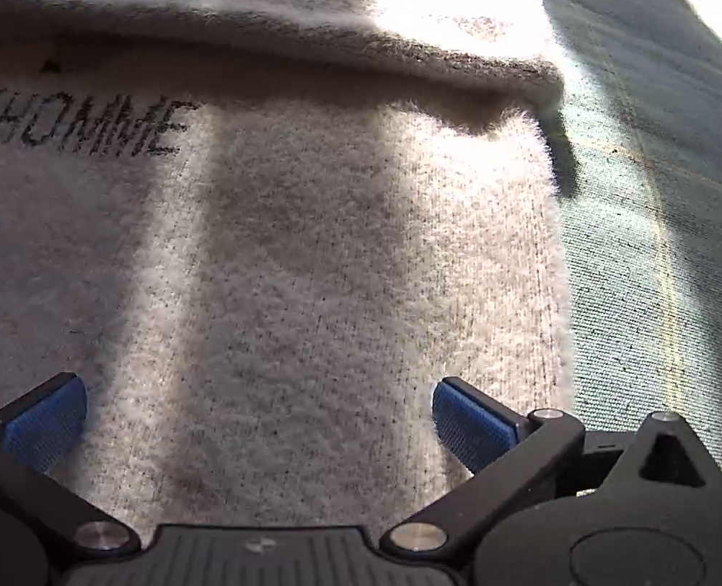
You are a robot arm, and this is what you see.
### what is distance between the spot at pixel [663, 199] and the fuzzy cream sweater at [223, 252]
approximately 201mm

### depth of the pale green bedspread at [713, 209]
approximately 230mm

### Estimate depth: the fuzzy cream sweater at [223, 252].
approximately 172mm

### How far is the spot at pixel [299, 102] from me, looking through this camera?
approximately 211mm

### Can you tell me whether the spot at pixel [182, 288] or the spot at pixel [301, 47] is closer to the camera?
the spot at pixel [182, 288]

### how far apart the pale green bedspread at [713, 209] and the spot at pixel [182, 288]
approximately 251mm

